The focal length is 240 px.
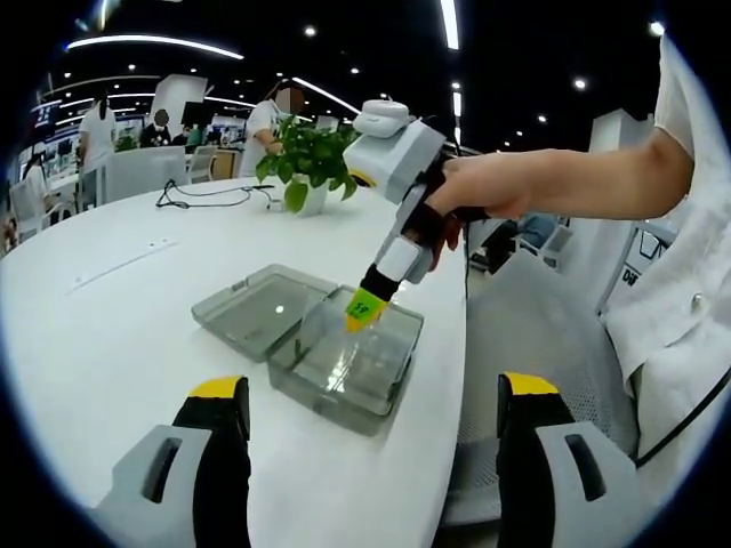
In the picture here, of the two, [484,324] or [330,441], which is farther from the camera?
[484,324]

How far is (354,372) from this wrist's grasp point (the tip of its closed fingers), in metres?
0.141

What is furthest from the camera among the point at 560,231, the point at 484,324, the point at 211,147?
the point at 211,147

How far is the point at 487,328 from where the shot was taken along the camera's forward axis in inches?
13.55

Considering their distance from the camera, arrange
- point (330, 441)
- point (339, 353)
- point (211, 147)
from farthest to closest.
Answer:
point (211, 147) → point (339, 353) → point (330, 441)

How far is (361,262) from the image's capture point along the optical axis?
1.657ft

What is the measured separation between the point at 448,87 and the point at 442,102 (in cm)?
55.8

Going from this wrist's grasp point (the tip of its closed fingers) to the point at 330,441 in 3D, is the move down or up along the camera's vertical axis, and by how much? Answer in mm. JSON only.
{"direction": "down", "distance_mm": 86}

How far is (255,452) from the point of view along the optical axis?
5.35 inches

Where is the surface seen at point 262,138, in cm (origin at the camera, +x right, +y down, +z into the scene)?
(-65.1, -80.4, 117.6)

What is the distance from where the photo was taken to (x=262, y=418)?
0.167 m

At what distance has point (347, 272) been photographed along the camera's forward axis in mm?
450

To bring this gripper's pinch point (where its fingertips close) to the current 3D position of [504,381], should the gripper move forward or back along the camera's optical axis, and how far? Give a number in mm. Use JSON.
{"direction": "back", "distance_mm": 24}

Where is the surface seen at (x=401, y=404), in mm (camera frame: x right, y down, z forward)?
(32, 136, 221)

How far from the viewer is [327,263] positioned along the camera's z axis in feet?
1.520

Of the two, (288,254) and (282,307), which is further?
(288,254)

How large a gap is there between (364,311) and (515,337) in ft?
0.755

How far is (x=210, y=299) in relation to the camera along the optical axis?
0.237 m

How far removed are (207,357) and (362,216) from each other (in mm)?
745

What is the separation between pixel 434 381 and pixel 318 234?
45.4cm

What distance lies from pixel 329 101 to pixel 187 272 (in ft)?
18.603

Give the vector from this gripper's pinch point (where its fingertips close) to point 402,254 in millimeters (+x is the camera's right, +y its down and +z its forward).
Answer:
(19, -72, 54)

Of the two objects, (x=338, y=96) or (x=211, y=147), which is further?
(x=338, y=96)

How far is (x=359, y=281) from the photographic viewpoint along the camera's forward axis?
429mm

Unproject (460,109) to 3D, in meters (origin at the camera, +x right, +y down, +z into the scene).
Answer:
(1.837, -3.342, 3.832)

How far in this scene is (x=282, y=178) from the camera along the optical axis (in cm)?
61.8

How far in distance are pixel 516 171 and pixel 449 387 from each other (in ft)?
0.783
